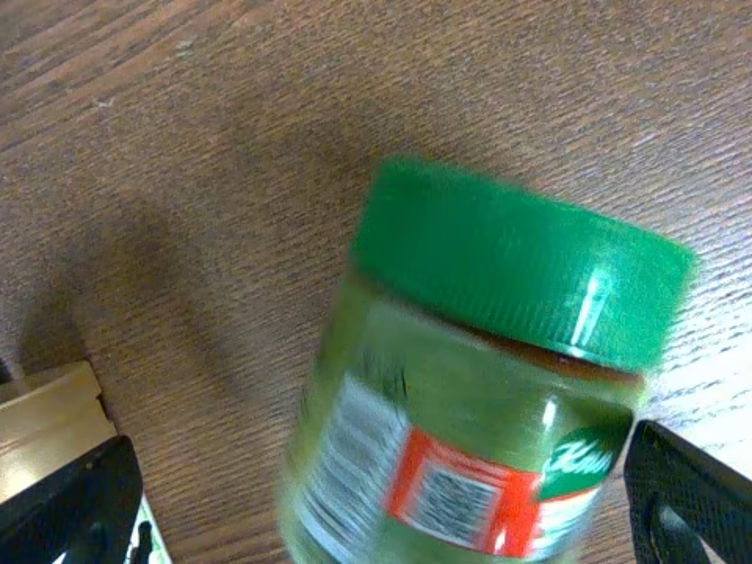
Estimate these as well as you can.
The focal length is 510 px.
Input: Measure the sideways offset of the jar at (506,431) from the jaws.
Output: 1.0 inches right
